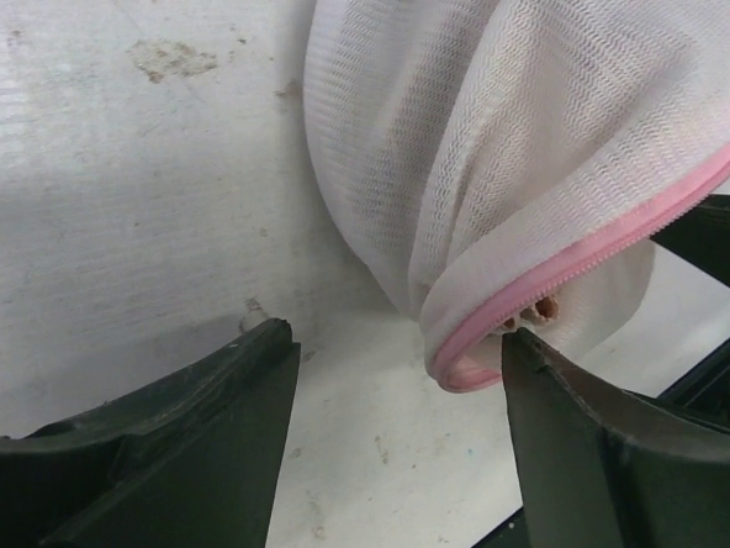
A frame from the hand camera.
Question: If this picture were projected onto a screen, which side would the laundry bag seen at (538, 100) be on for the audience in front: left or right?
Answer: right

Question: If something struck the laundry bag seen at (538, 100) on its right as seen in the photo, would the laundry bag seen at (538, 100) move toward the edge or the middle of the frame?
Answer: the middle

